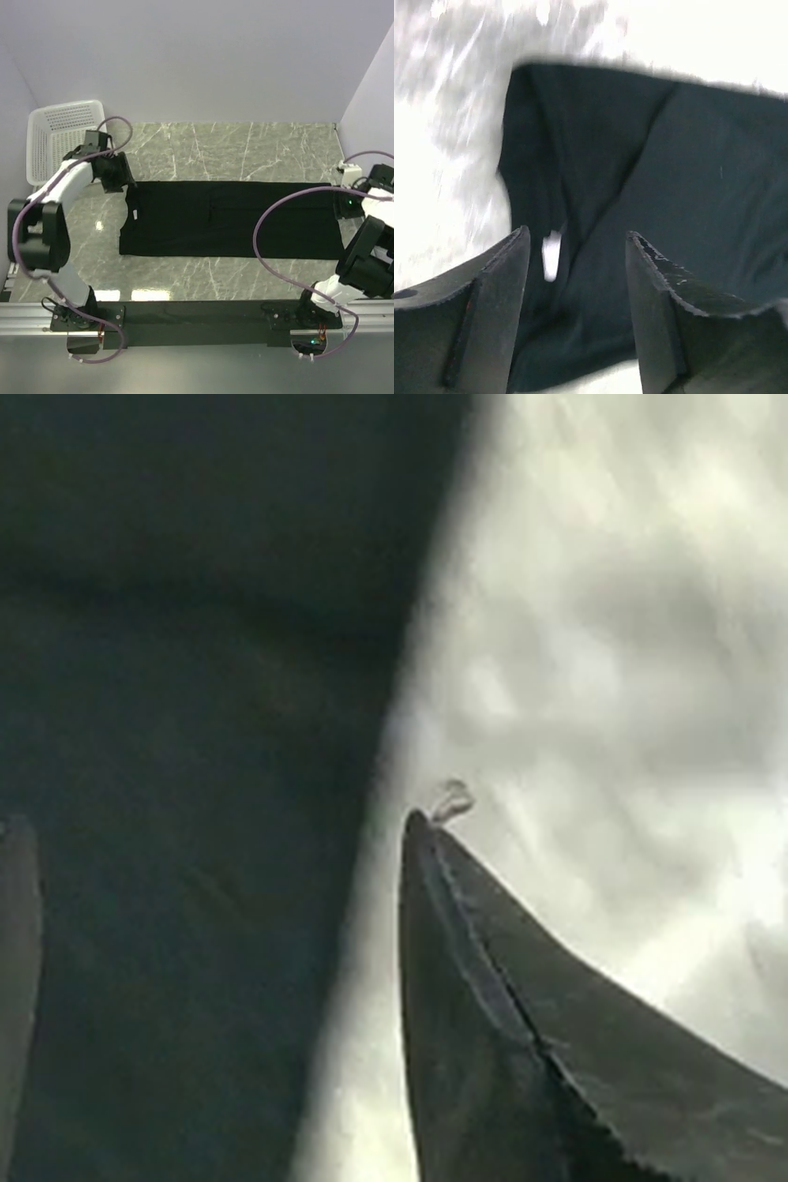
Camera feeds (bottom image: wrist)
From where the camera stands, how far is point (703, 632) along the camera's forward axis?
0.680 ft

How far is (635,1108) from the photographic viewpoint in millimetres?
82

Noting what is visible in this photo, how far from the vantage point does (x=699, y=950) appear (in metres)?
0.229

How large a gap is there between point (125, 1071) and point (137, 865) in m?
0.037

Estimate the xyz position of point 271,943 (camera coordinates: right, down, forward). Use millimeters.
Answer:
(-18, 23, 219)

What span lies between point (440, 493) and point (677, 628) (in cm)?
3.9

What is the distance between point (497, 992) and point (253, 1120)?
0.462ft

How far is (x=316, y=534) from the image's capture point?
0.631 ft

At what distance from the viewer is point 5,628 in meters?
0.194

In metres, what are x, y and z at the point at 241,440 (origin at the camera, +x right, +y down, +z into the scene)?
(-0.020, -0.045, 0.186)

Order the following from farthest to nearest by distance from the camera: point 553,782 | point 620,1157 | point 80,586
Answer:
point 553,782, point 80,586, point 620,1157

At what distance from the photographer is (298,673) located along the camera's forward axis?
0.658 ft

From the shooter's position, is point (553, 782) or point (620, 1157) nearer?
point (620, 1157)

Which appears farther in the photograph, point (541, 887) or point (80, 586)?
point (541, 887)

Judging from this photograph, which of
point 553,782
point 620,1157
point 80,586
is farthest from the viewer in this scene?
point 553,782

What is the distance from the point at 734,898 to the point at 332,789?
63 mm

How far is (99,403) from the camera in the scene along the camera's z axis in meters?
0.182

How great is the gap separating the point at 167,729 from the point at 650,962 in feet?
0.269

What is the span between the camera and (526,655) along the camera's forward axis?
0.207 metres

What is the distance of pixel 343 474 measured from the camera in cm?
19.0

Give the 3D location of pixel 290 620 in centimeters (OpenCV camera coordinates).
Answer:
(-1.4, -2.3, 19.7)
